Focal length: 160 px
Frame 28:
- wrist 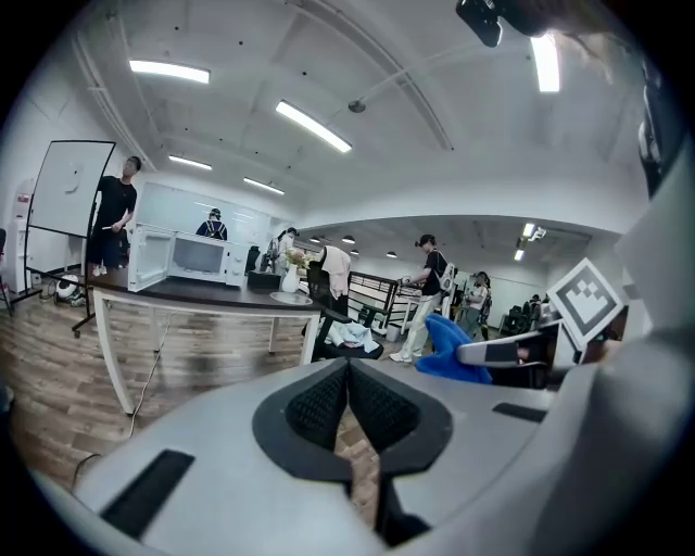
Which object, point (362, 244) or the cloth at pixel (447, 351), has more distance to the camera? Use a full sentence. Of point (362, 244) and the cloth at pixel (447, 351), the one with the larger depth is point (362, 244).
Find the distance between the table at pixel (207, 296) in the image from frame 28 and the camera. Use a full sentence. Looking through the camera, the table at pixel (207, 296) in the image from frame 28 is about 0.6 meters away.
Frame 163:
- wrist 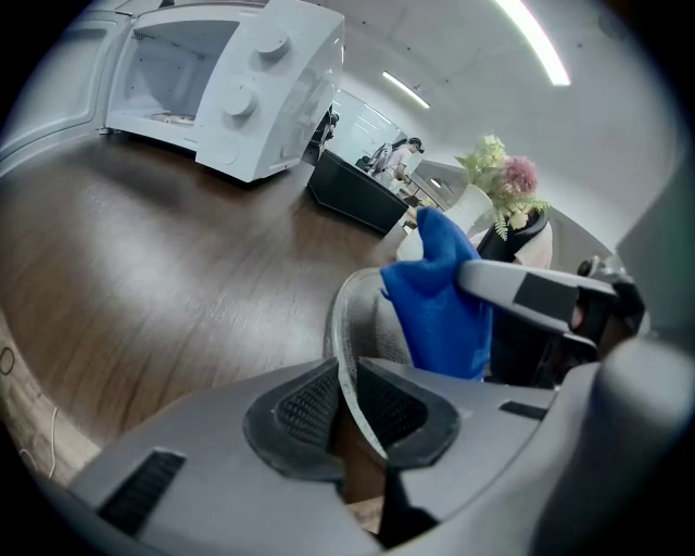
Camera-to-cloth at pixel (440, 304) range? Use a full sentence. The estimated depth of the cloth at pixel (440, 304) from the camera is 0.1 meters.
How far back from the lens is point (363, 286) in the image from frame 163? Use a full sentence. Relative to the camera, point (363, 286) in the image from frame 163 sits at a depth of 0.2 meters.
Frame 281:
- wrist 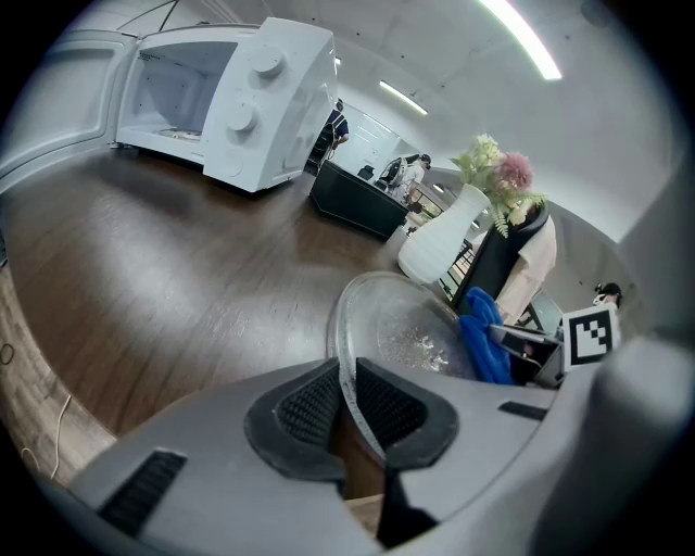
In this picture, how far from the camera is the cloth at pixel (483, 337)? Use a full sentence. From where the picture was taken, the cloth at pixel (483, 337) is about 0.2 meters away.
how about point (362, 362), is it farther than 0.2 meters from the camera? no
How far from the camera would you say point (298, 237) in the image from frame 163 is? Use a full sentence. Along the camera's viewing axis, point (298, 237) in the image from frame 163 is 0.2 meters out.
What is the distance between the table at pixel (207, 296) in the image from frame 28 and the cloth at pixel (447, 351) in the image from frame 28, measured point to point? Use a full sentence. The real-world distance between the table at pixel (207, 296) in the image from frame 28 and the cloth at pixel (447, 351) in the image from frame 28 is approximately 0.9 meters.
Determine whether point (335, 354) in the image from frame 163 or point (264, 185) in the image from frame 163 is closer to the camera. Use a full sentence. In the comparison between point (335, 354) in the image from frame 163 and point (264, 185) in the image from frame 163, the closer to the camera is point (335, 354) in the image from frame 163.
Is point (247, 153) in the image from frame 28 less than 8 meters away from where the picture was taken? yes
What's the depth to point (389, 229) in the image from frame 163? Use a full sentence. Point (389, 229) in the image from frame 163 appears at a camera distance of 0.4 meters.
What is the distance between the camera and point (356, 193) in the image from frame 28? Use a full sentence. Relative to the camera, point (356, 193) in the image from frame 28 sits at a depth of 3.9 meters.
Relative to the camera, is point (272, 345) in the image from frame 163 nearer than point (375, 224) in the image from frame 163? yes
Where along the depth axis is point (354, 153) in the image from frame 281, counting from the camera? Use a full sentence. The range from the camera to point (354, 153) in the image from frame 281 is 4.1 meters.
